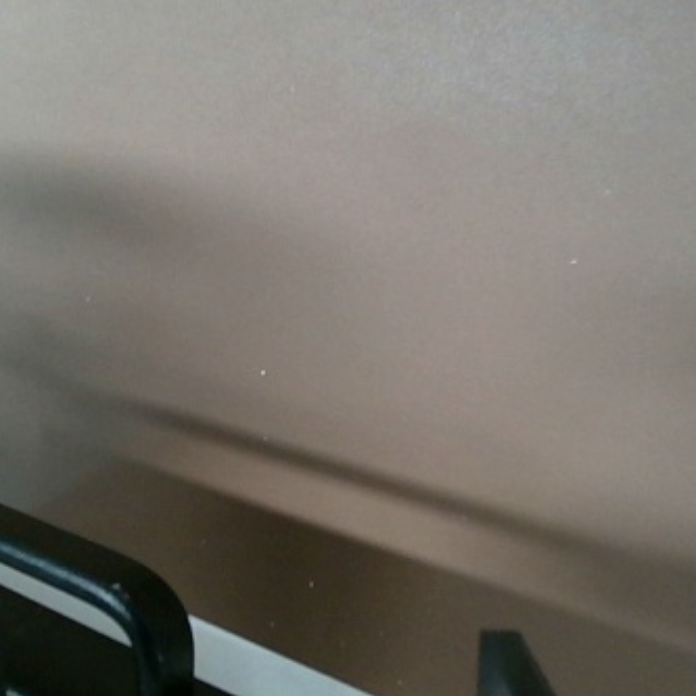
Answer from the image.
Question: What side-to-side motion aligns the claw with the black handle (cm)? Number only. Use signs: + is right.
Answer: -3.5

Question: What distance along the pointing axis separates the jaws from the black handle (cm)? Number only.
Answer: 0.8

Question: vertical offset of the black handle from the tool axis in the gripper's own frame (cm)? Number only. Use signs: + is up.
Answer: 1.3

